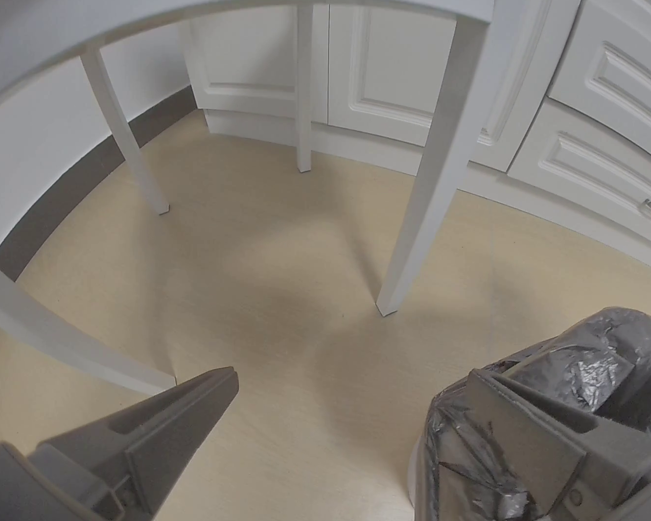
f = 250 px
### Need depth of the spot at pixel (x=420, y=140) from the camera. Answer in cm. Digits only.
46

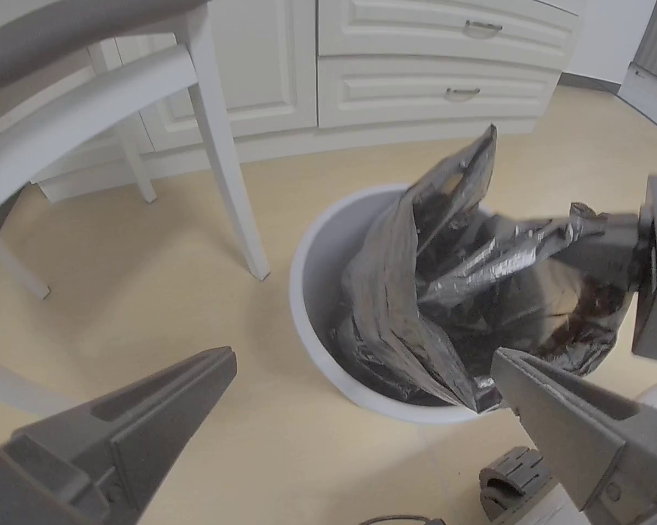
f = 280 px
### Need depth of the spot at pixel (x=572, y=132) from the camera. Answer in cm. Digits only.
83

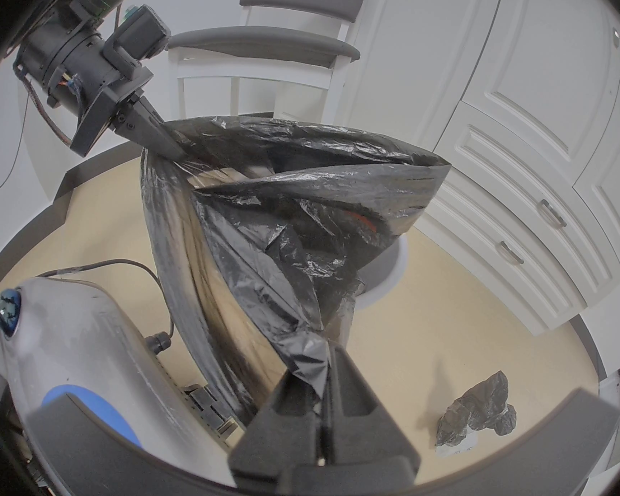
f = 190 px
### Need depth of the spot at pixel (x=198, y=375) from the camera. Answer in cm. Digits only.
26

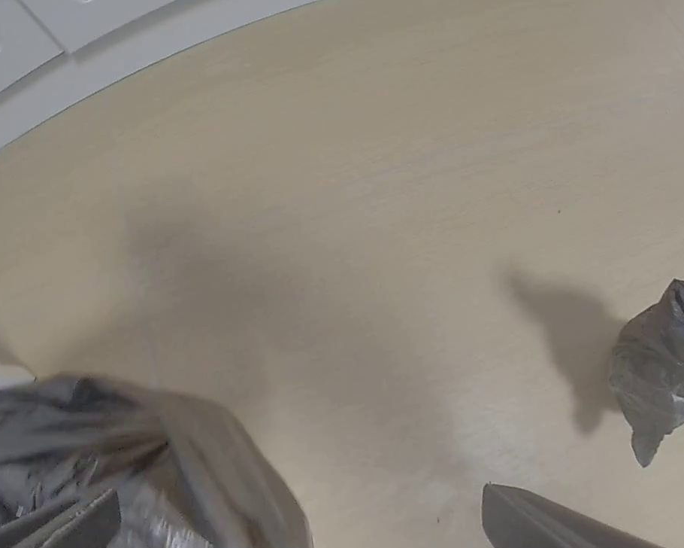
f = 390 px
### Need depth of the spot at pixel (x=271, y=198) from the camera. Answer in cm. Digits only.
38

